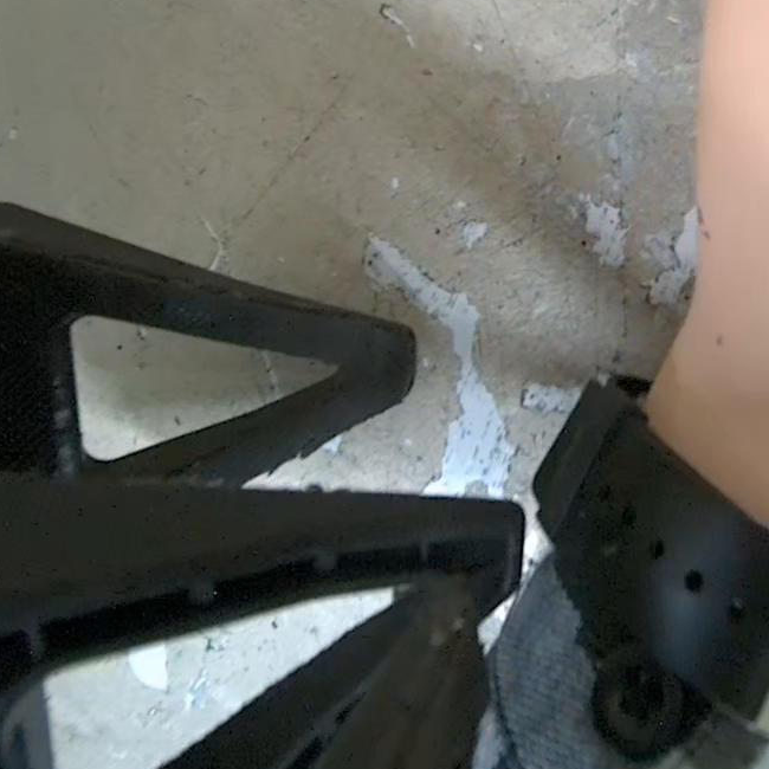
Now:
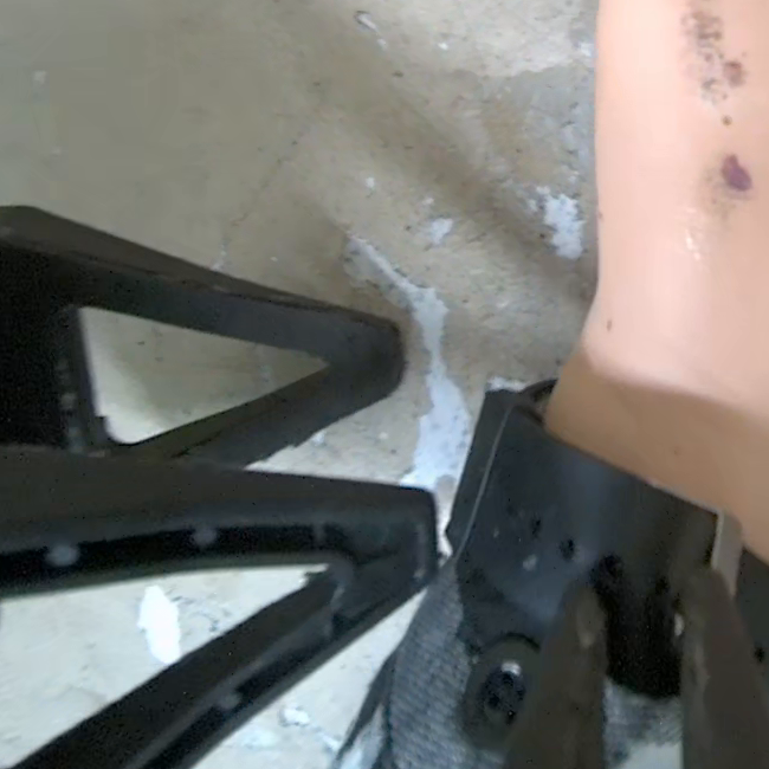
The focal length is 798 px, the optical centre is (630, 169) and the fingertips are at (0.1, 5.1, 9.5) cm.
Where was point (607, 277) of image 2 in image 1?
[712, 293]
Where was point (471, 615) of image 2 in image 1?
[588, 622]
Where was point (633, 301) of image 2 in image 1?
[746, 318]
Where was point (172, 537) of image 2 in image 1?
[296, 567]
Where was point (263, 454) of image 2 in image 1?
[270, 466]
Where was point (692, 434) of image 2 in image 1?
out of view
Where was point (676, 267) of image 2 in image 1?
out of view
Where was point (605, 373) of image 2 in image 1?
[713, 388]
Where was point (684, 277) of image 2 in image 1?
out of view
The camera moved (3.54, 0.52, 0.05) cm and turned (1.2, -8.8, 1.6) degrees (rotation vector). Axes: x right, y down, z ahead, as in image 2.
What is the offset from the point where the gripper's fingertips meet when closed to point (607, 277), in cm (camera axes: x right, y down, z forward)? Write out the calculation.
Match in image 1: (712, 293)
Lens distortion: small
Corrected for the turn = (712, 293) rotated by (-1.2, 8.8, -1.6) degrees = (843, 310)
Parallax in x = 843 - 607 = 236 px
Pixels from centre = 843 - 630 = 213 px
Depth = (focal length * move right - pixels from centre * move ahead) / parallax = (798 * 3.54 - 213 * 0.05) / 236 = (2824.92 - 10.65) / 236 = 2814.27 / 236 = 11.9 cm
Right of the camera = (x - centre x) * depth / focal length = (607 - 630) * 11.9 / 798 = -0.3 cm
Down from the camera = (y - centre y) * depth / focal length = (277 - 169) * 11.9 / 798 = 1.6 cm
Offset = (right, down, depth) - fingertips = (-0.3, 1.6, 11.9) - (0.1, 5.1, 9.5) = (-0.4, -3.5, 2.4) cm
Would the fingertips close on that exact spot? no
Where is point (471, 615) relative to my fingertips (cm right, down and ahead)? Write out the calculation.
Match in image 1: (588, 622)
Lens distortion: small
Corrected for the turn = (588, 622) rotated by (-1.2, 8.8, -1.6) degrees = (724, 646)
Parallax in x = 724 - 471 = 253 px
Pixels from centre = 724 - 630 = 94 px
Depth = (focal length * move right - pixels from centre * move ahead) / parallax = (798 * 3.54 - 94 * 0.05) / 253 = (2824.92 - 4.7) / 253 = 2820.22 / 253 = 11.1 cm
Right of the camera: about -2.2 cm
Down from the camera: about 5.8 cm
Offset = (right, down, depth) - fingertips = (-2.2, 5.8, 11.1) - (0.1, 5.1, 9.5) = (-2.3, 0.7, 1.6) cm
Would the fingertips close on that exact spot? maybe
